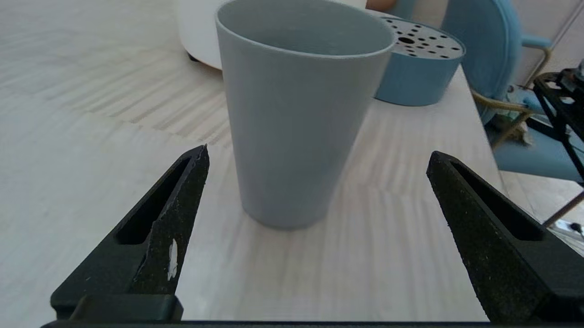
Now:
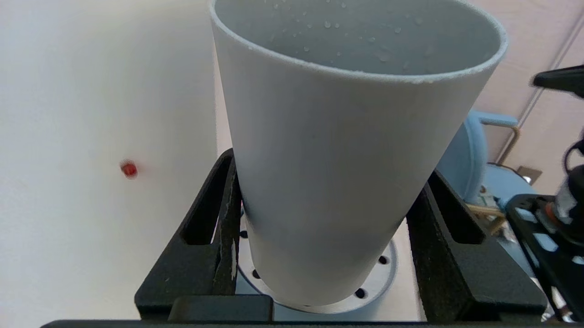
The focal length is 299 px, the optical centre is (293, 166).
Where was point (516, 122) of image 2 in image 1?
[550, 43]
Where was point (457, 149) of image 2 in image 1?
[493, 48]
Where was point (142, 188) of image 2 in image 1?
out of view
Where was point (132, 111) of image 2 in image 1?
out of view
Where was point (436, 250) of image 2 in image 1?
on the gripper
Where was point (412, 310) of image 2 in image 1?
[466, 104]
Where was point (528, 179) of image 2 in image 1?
hidden
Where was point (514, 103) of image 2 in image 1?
[550, 25]
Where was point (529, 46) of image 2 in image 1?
out of view
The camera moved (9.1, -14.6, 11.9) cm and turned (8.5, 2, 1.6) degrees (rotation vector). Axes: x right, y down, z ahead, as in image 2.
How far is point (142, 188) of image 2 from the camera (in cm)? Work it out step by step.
In image 1: out of view, so can't triangulate
Estimated depth ≈ 15.2 cm
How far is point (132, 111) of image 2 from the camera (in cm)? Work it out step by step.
In image 1: out of view, so can't triangulate
Estimated depth ≈ 13.1 cm
